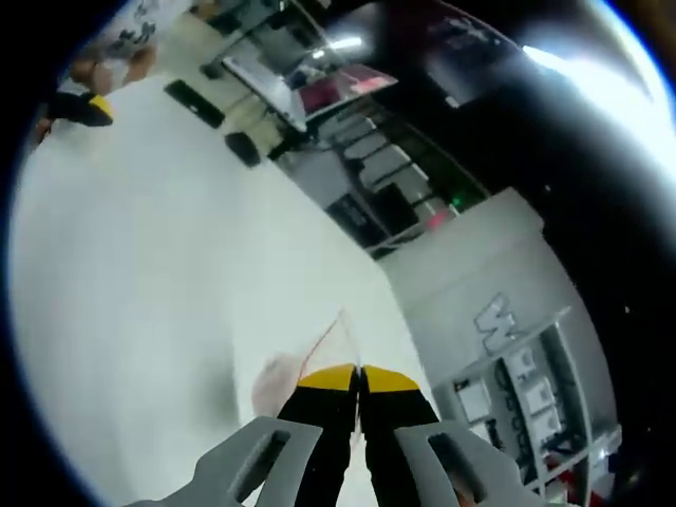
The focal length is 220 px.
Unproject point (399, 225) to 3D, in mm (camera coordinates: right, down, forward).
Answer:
(656, -513, 2989)

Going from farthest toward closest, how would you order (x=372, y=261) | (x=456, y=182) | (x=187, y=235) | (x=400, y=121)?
1. (x=400, y=121)
2. (x=456, y=182)
3. (x=372, y=261)
4. (x=187, y=235)

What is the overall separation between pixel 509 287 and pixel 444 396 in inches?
57.84

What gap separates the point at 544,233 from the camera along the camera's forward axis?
2.134 metres

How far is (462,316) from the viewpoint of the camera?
236.4cm

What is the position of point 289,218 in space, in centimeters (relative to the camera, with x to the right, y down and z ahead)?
(-13.7, -10.0, 48.0)

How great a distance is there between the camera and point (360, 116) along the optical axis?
14.795 feet

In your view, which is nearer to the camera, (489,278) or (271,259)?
(271,259)

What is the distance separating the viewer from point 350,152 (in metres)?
4.440

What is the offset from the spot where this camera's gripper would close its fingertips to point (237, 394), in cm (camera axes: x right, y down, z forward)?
(-12.4, 7.4, 4.5)

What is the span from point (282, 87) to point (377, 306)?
75.6cm

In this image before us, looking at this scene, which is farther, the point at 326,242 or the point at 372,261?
the point at 372,261

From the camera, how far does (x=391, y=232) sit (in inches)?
115.59

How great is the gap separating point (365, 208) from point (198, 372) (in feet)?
7.430

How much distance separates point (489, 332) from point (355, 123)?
502.3 centimetres

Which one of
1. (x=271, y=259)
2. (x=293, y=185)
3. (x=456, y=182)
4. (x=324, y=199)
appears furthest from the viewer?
(x=456, y=182)

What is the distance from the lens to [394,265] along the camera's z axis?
283.1 cm

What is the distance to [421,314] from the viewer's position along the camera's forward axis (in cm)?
257.1

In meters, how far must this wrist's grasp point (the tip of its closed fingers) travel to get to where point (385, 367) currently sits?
0.454

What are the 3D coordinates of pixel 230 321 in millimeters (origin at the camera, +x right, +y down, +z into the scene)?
(-134, 65, 217)

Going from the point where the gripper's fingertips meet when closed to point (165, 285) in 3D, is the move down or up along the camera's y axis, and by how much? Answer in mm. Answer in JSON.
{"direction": "up", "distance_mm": 34}

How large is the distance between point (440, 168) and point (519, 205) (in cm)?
161.2

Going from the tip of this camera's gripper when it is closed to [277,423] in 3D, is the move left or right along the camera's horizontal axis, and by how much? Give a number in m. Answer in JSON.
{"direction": "left", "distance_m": 0.035}

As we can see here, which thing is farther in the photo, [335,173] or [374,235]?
[374,235]

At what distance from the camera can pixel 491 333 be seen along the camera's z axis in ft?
7.016

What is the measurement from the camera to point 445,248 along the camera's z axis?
2.602 meters

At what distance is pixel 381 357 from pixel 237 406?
1.429ft
